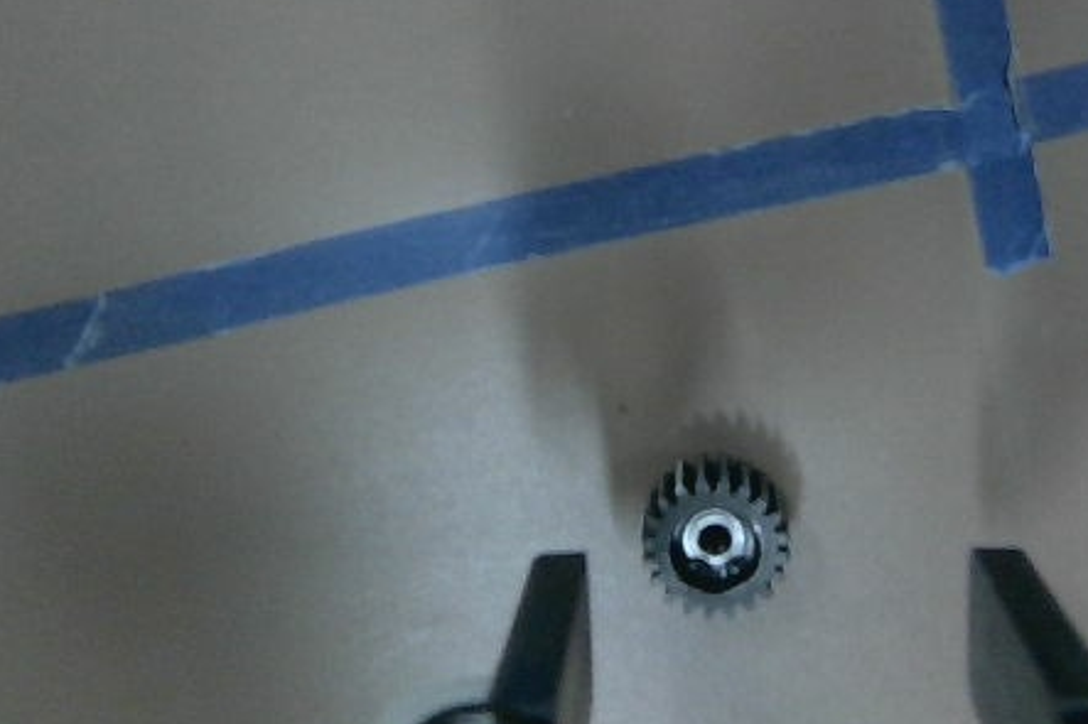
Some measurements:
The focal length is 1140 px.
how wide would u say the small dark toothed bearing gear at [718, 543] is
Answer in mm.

The small dark toothed bearing gear at [718, 543] measures 22 mm across.

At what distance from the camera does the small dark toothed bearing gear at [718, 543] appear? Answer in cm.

The small dark toothed bearing gear at [718, 543] sits 17.4 cm from the camera.

